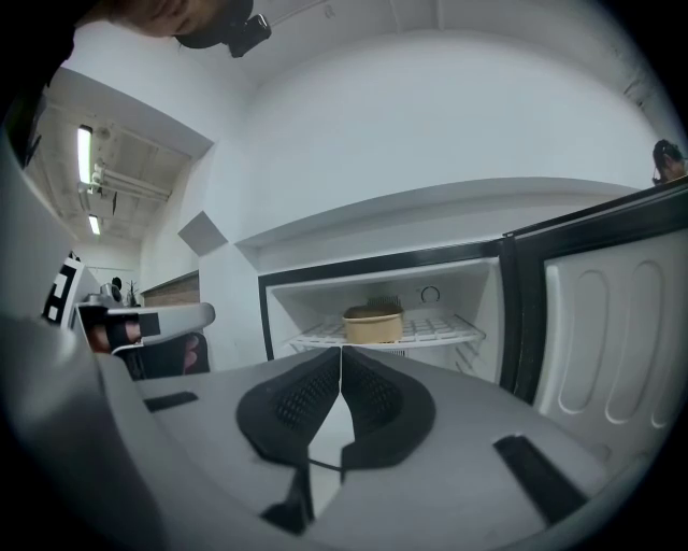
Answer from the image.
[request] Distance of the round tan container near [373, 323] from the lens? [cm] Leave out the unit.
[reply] 24.8
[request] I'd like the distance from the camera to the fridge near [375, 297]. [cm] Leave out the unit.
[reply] 43.5
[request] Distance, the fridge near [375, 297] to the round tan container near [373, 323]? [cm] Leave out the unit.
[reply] 19.1
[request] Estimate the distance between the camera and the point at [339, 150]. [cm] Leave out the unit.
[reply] 58.0
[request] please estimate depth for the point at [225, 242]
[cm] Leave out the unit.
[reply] 74.4
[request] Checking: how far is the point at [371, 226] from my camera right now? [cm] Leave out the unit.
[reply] 67.6
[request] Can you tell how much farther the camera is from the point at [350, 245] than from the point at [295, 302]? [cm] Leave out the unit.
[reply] 35.3
